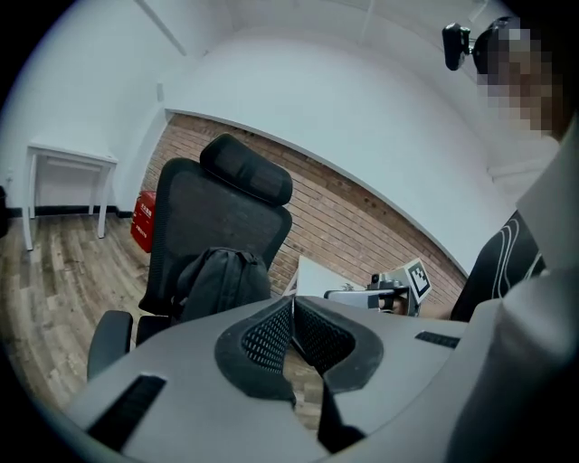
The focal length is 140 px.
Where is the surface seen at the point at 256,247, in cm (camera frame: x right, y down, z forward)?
(-13.4, 7.0, 54.0)

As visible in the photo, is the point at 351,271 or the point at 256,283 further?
the point at 351,271

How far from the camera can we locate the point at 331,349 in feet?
0.215

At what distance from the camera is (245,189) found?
1.548 feet

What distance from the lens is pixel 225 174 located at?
1.355 ft

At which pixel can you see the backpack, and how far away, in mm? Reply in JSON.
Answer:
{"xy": [223, 280], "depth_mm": 296}

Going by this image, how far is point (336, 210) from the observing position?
38.41 inches

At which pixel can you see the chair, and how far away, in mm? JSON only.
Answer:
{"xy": [209, 212], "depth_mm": 411}

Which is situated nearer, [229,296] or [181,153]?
[229,296]

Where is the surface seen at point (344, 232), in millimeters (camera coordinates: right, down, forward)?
(410, 20, 984)

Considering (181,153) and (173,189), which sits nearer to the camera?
(173,189)

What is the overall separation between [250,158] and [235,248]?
331 millimetres

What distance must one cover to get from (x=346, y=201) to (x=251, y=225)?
74.9 cm

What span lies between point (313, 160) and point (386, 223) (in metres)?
0.759

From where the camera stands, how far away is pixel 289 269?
3.404 ft

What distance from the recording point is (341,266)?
1.004 metres

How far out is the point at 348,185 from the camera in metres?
0.951

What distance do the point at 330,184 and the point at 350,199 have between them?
0.619 ft

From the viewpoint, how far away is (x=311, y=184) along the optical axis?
975 millimetres
